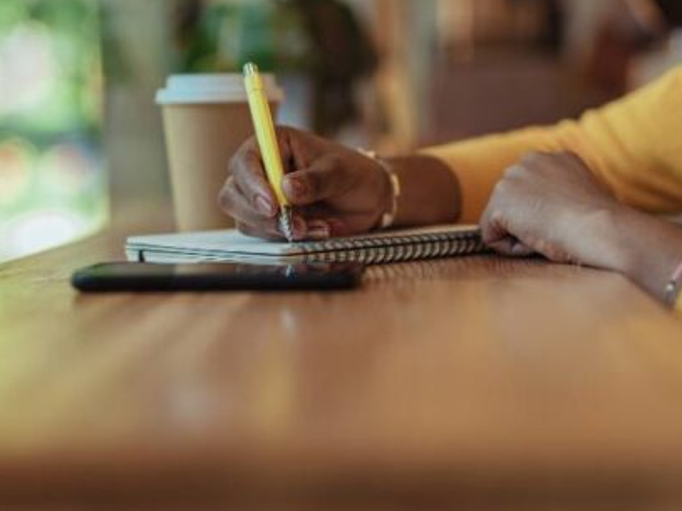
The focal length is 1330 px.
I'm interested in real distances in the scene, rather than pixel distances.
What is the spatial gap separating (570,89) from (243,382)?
2.47 meters

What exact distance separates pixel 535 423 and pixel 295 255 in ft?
1.61

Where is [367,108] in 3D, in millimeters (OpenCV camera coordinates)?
(59, -325, 2934)

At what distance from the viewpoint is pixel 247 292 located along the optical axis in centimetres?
73

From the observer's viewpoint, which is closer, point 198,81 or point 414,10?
point 198,81

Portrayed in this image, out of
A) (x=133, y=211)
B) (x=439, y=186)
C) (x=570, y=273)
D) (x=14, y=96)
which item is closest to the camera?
(x=570, y=273)

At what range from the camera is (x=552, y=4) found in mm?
4935

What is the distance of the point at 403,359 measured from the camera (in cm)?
52

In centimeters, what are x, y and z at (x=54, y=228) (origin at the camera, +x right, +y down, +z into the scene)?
(-63, -6, 288)

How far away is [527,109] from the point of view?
283 cm

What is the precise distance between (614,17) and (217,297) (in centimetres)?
414

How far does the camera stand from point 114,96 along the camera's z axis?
2.38 metres

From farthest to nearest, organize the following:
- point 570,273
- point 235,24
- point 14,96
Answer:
point 14,96
point 235,24
point 570,273

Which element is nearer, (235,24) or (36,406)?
(36,406)

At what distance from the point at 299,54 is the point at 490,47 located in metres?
2.31

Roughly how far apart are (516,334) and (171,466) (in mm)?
254

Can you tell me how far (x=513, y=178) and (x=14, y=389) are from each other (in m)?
0.65

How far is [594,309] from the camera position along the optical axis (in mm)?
674

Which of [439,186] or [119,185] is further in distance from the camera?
[119,185]

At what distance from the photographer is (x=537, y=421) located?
410 millimetres

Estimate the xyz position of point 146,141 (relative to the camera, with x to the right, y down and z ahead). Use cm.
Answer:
(-34, -20, 233)

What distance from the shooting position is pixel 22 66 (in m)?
2.62

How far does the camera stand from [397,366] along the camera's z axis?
19.9 inches
